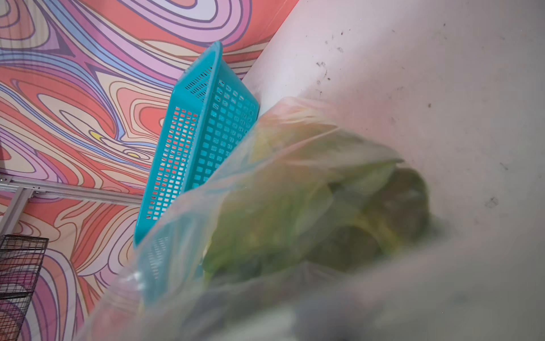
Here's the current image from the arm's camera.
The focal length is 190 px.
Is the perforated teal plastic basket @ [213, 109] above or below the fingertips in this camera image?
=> above
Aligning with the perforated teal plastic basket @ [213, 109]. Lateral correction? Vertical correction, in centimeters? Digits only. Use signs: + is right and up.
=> [-7.2, 4.0]
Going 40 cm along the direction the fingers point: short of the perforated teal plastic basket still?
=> nope
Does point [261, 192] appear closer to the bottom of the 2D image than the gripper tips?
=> nope
